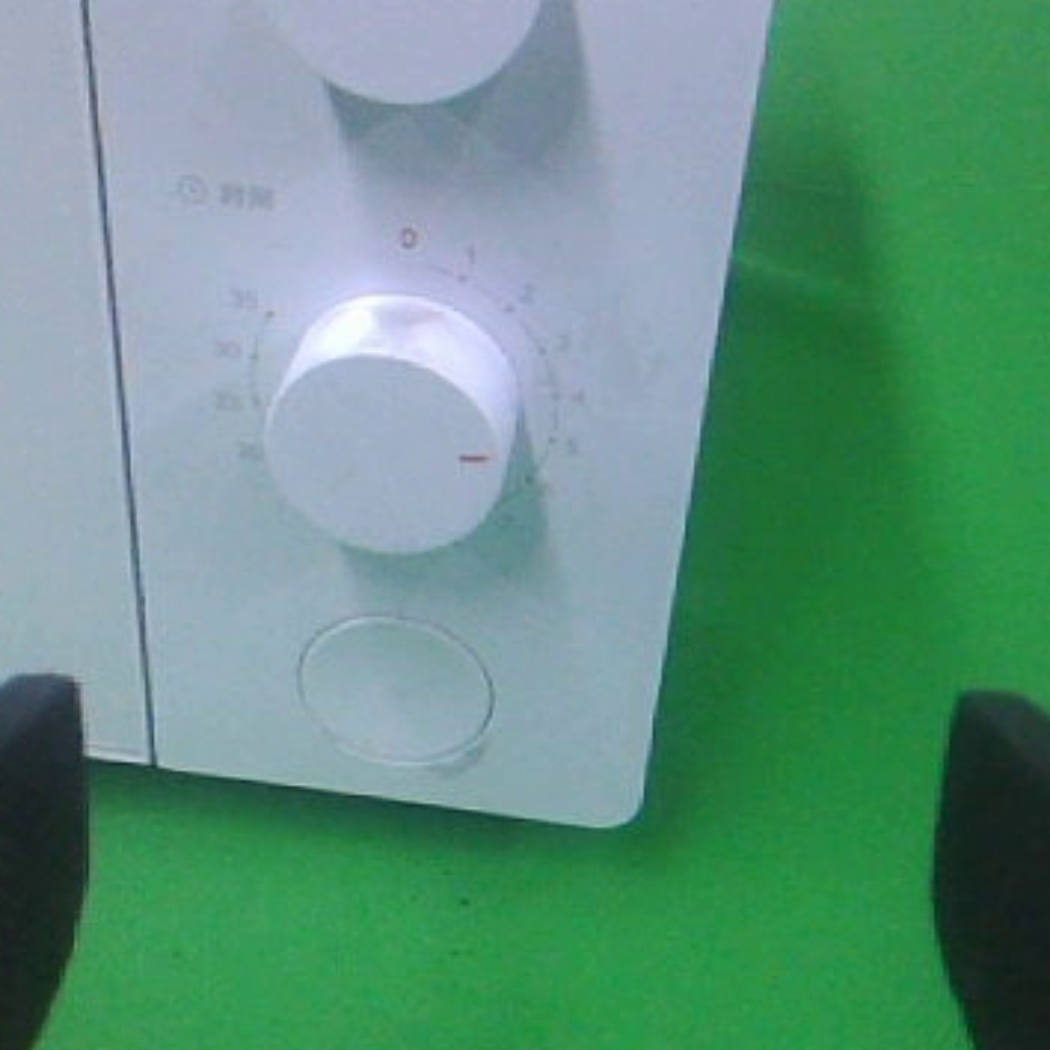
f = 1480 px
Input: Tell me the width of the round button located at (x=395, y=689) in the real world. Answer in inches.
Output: 1.3 in.
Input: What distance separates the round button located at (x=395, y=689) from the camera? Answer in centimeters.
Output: 26.1 cm.
